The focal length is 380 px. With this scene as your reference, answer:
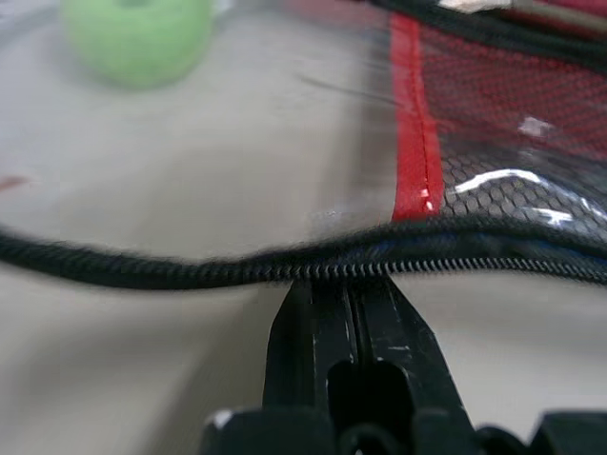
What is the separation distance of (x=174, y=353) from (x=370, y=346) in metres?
0.050

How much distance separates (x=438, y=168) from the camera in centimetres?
10.0

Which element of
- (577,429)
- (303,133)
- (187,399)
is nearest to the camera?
(577,429)

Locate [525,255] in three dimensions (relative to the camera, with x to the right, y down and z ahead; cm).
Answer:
(4.7, 0.6, 7.9)

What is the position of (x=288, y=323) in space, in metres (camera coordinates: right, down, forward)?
(-0.003, 0.017, 0.068)

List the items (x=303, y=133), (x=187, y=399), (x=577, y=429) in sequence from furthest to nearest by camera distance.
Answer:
(x=303, y=133) > (x=187, y=399) > (x=577, y=429)

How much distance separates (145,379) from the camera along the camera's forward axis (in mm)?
87

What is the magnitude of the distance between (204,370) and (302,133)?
3.87 inches

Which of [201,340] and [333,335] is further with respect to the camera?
[201,340]

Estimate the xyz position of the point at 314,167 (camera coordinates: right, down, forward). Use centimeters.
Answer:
(0.4, -2.2, 14.0)

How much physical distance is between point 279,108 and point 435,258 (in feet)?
0.356

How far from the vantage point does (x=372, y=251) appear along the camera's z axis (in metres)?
0.073

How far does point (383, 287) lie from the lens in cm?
7.1

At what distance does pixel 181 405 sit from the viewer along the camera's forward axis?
0.085m

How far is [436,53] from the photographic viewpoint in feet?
0.513

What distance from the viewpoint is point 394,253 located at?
0.242 feet

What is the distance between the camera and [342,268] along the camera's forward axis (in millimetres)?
71

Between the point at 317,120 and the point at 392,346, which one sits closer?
the point at 392,346

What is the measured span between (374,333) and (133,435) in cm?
6.0

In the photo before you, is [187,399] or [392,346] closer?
[392,346]

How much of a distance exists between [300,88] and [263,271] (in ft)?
0.393

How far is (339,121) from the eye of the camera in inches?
6.11
